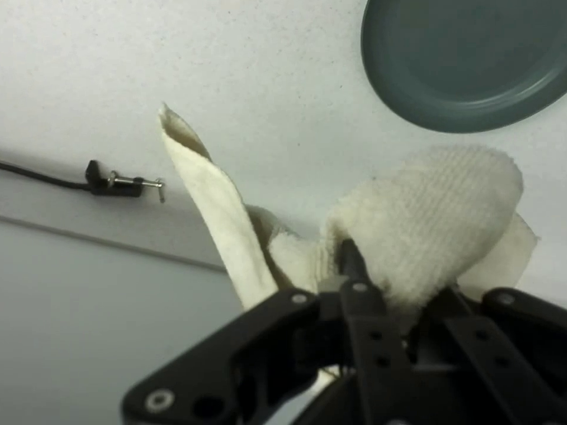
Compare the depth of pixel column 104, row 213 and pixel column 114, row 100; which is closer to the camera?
Should be pixel column 114, row 100.

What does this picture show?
A black gripper holds a whitish cloth above a pale speckled surface, with part of a dark grey-green plate at the top right and a small clamp with a black cable at the left.

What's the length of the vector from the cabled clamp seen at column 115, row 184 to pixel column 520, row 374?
Estimated: 71.6 cm.

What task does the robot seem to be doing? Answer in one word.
Wiping

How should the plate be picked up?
Grip it gently by the rim and keep it level as you lift.

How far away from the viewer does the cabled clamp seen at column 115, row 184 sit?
Maybe 71.8 cm.

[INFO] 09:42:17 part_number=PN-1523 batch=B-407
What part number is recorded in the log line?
The part number recorded is PN-1523.

